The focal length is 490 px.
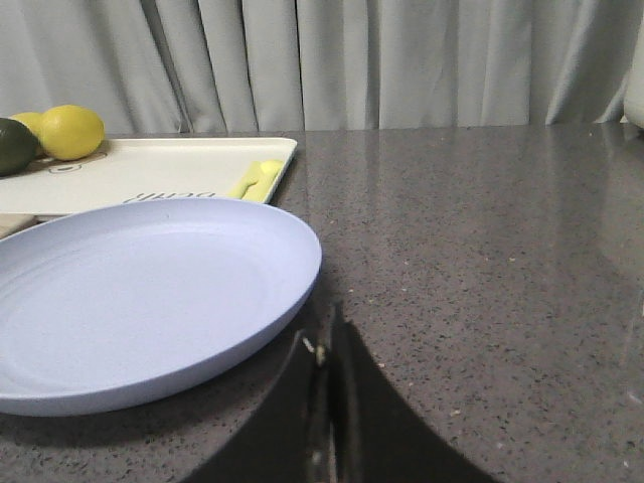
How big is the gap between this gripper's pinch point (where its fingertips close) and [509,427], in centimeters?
13.2

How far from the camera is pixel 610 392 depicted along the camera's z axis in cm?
22.7

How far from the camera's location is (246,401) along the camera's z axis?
0.231 m

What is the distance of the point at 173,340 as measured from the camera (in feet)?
0.895

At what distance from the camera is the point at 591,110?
2.351 feet

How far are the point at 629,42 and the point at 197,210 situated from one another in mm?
614

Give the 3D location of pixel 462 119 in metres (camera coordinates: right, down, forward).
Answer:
(0.210, -0.162, 0.728)

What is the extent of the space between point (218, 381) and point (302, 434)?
0.605 feet

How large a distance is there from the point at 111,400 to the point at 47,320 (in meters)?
0.122

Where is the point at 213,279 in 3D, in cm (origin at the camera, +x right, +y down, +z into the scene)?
(-7.0, 3.3, 33.3)

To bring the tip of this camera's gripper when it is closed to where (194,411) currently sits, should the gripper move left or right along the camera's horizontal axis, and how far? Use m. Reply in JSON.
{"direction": "left", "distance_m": 0.060}

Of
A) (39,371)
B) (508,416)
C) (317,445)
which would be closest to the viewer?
(317,445)

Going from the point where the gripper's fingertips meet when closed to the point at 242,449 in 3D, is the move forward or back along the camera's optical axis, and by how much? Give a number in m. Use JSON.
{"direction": "back", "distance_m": 0.048}

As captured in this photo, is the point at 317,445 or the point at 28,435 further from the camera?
the point at 28,435

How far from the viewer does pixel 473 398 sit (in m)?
0.226

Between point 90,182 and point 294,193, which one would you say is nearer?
point 294,193

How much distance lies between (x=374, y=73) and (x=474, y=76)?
0.453 ft

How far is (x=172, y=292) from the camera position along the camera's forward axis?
1.046ft

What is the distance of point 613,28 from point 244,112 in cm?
51.5

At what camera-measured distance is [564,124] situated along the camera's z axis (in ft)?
2.364

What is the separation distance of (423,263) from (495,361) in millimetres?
109

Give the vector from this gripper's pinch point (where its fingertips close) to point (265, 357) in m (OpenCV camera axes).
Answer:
(-0.031, 0.035, 0.143)

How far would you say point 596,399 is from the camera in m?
0.223

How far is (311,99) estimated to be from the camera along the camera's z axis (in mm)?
731

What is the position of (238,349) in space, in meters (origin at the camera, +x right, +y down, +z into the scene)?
(-0.036, 0.054, 0.222)

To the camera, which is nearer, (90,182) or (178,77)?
(90,182)

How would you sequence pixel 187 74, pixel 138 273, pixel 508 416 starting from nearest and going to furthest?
pixel 508 416
pixel 138 273
pixel 187 74
